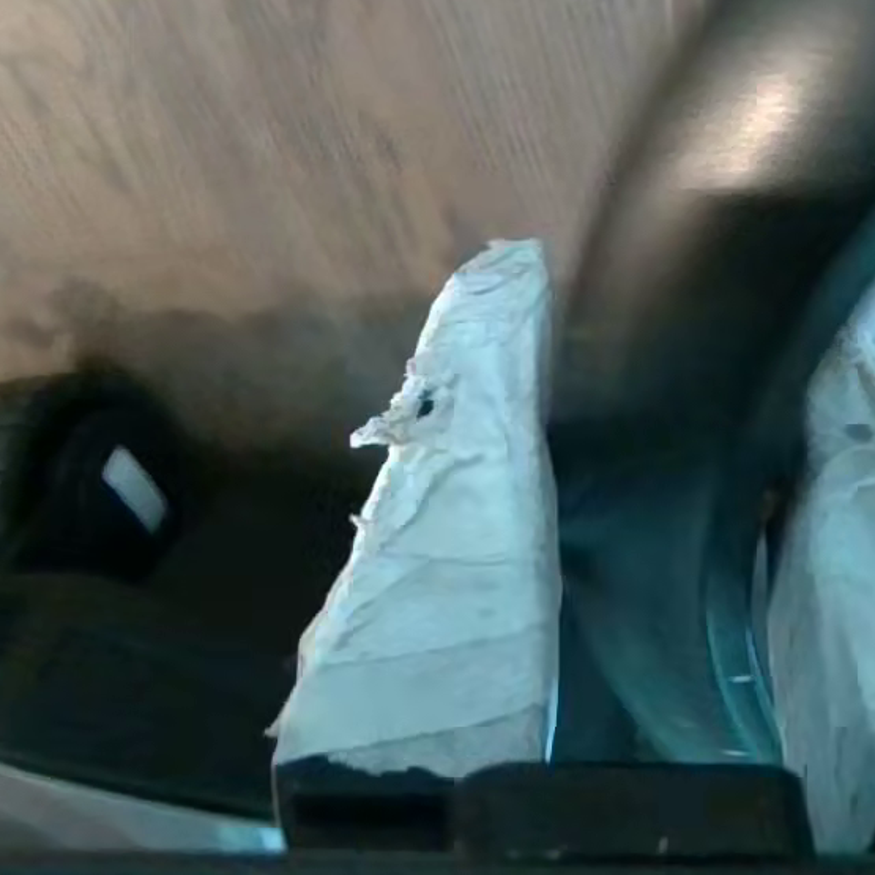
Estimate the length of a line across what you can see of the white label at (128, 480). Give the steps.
True size ~ 4.6 cm
Opposite edges: (109, 458), (163, 519)
Size in the image = sqrt((163 - 109)**2 + (519 - 458)**2) = 81 px
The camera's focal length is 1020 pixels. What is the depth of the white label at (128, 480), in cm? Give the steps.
Depth = focal length * true size / size in the image = 1020 * 4.6 / 81 = 57.9 cm
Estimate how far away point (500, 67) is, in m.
0.432
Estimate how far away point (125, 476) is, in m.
0.554
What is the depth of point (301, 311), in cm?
54.2
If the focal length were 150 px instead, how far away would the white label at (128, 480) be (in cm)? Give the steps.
Depth = focal length * true size / size in the image = 150 * 4.6 / 81 = 8.5 cm
